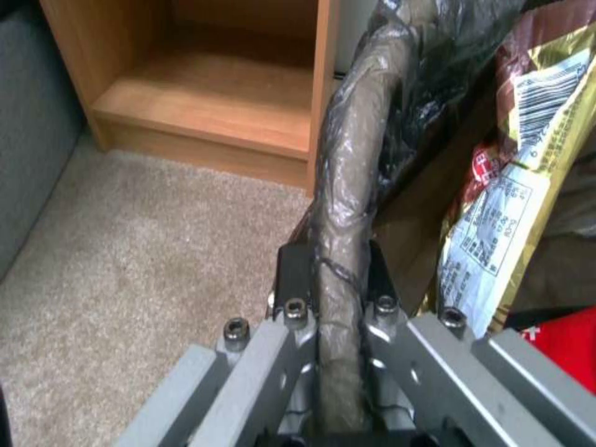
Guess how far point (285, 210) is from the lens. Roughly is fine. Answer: 497 mm
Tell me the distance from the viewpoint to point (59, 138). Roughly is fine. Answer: 498 mm
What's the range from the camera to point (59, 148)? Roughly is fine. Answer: 502 mm
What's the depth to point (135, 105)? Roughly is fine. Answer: 518 mm
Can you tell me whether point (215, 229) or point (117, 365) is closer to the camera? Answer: point (117, 365)
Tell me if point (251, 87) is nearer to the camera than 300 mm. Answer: no
